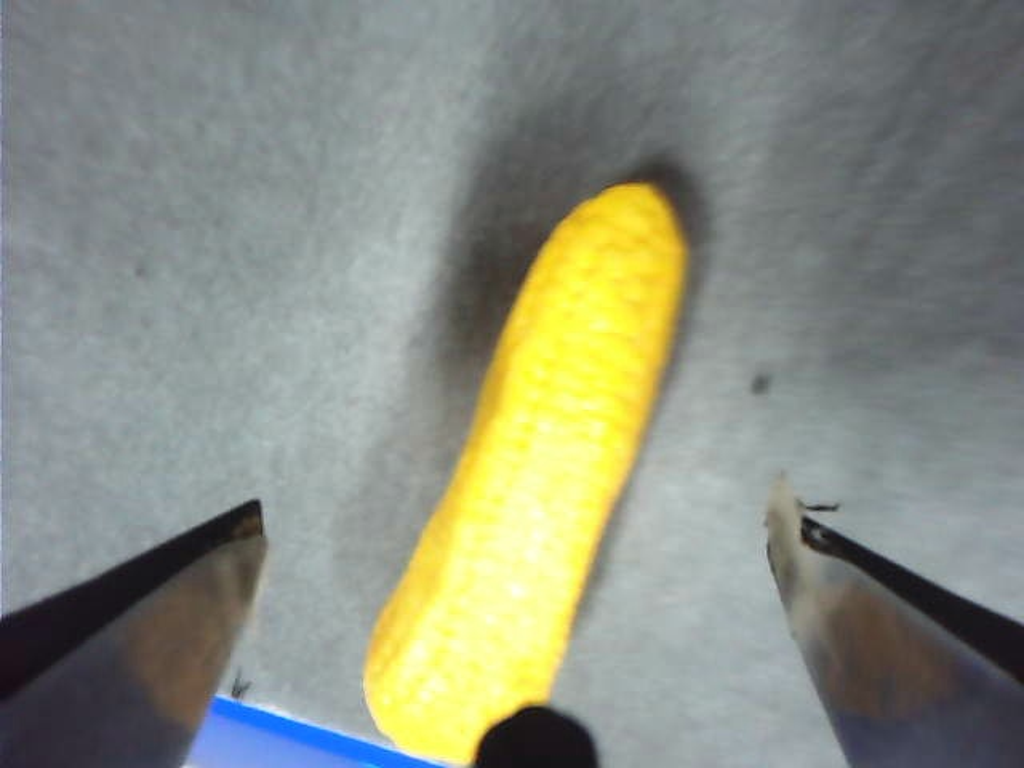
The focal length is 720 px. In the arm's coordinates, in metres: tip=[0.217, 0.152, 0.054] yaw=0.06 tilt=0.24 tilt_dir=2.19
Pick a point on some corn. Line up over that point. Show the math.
Corn: at (471, 636)
Spot straight below the gripper: (532, 496)
Error right in the picture ≈ -0.012 m
Error up in the picture ≈ -0.029 m
Picture right, in the arm's axes = (cos(yaw), sin(yaw)) = (cos(0.06), sin(0.06)) = (0.998, 0.060)
Picture up, in the arm's axes = (-sin(yaw), cos(yaw)) = (-0.060, 0.998)
Move = error right · picture right + error up · picture up = -0.012 · (0.998, 0.060) + (-0.029) · (-0.060, 0.998) = (-0.010, -0.030) m
Target = tip + move = (0.217, 0.152) + (-0.010, -0.030) = (0.207, 0.122) m
Length of the move = √((-0.010)² + (-0.030)²) = 0.032 m
Already lined up (within 0.02 m)? 0.032 ≥ 0.02, so no
